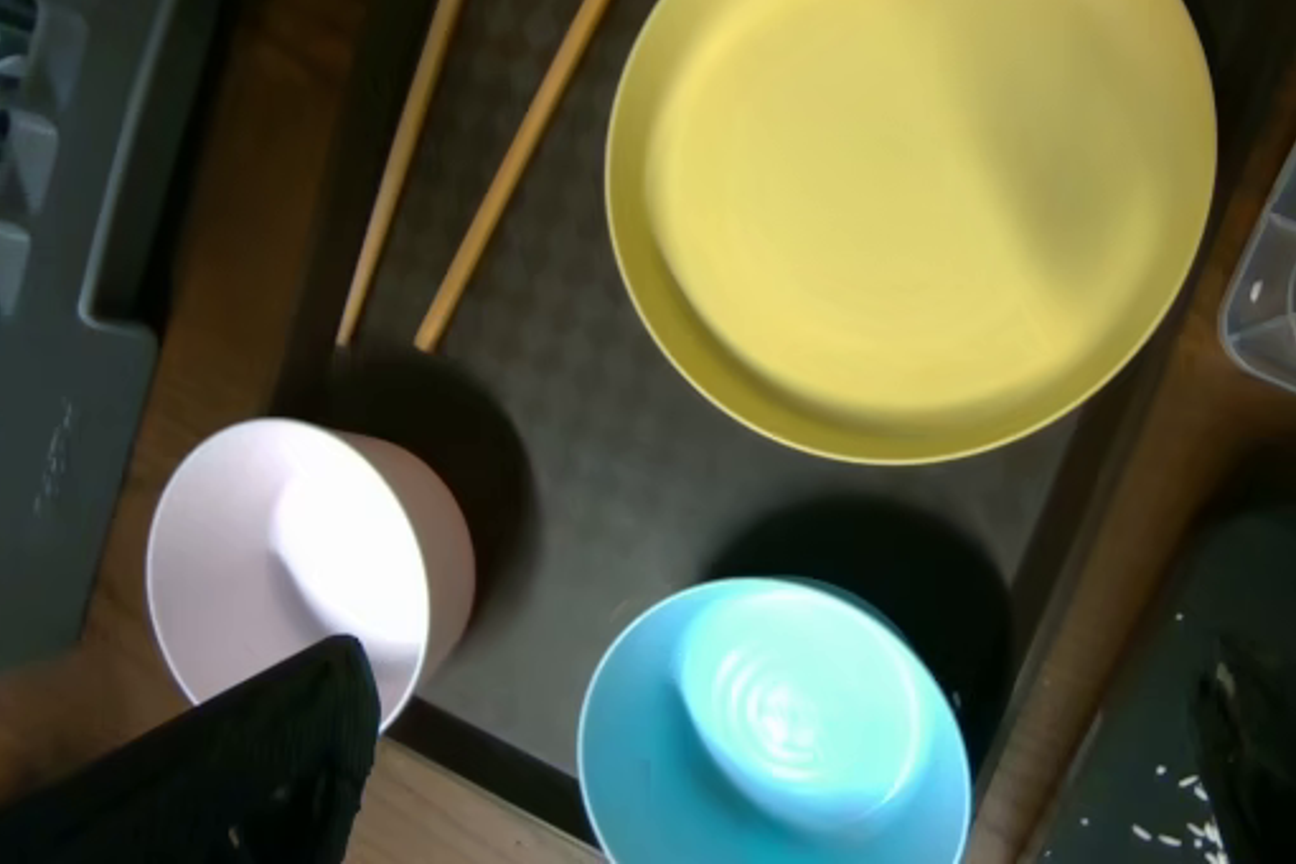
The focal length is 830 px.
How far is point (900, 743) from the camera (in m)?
0.27
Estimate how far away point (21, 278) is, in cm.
29.5
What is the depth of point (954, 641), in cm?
27.2
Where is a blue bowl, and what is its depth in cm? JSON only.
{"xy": [717, 783], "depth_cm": 28.7}
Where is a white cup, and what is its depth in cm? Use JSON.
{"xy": [311, 547], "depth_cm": 32.9}
